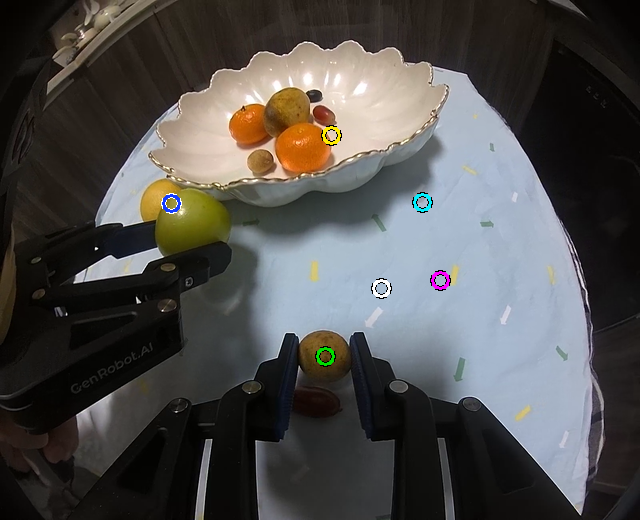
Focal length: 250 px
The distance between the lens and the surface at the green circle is 103 mm.
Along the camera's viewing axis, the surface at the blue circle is 116 mm out.
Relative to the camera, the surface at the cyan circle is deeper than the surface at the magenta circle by 25 mm.
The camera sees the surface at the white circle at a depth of 158 mm.
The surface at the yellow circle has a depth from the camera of 217 mm.
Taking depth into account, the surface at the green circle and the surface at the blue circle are 117 mm apart.
